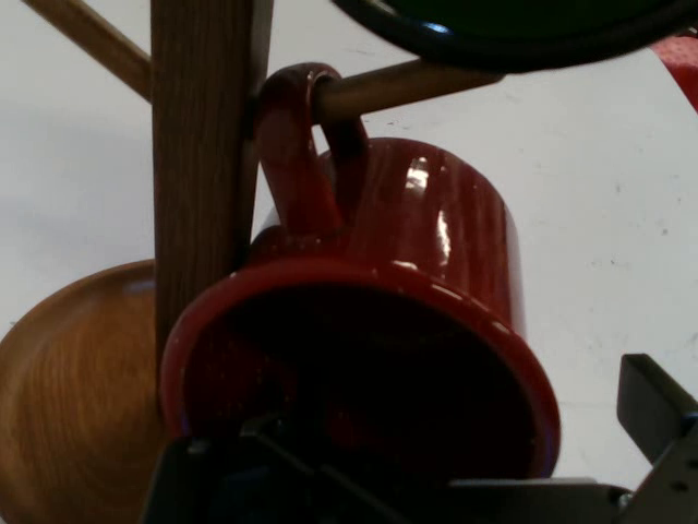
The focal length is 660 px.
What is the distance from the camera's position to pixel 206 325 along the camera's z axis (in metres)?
0.17

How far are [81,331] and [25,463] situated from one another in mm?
59

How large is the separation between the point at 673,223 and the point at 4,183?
0.40 metres

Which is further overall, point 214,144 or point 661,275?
point 661,275

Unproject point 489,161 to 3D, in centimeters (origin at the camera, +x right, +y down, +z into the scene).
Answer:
(9.7, -7.0, 45.9)

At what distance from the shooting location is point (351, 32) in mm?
595

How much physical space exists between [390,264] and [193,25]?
0.07 meters

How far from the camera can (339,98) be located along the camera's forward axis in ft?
0.52

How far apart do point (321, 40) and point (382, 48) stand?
0.05 meters

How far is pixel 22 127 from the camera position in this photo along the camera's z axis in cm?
39.0

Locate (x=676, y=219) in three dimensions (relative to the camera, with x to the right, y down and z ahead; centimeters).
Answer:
(21.5, -2.7, 43.9)

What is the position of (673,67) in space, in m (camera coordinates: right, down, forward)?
(0.388, -0.233, 0.798)

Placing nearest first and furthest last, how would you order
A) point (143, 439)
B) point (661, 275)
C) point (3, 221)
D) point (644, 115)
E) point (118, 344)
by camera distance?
point (143, 439)
point (118, 344)
point (3, 221)
point (661, 275)
point (644, 115)

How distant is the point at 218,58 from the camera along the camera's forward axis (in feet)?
0.49

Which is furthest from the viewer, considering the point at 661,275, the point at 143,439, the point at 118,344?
the point at 661,275

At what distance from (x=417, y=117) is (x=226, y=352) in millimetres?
338

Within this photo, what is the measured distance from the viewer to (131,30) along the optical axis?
517 mm

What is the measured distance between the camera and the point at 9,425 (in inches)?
8.96

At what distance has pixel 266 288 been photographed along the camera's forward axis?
0.507ft

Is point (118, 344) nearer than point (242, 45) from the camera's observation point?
No

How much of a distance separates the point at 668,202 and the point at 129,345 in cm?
36.7

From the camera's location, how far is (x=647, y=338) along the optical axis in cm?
34.1

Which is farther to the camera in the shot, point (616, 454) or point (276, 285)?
point (616, 454)
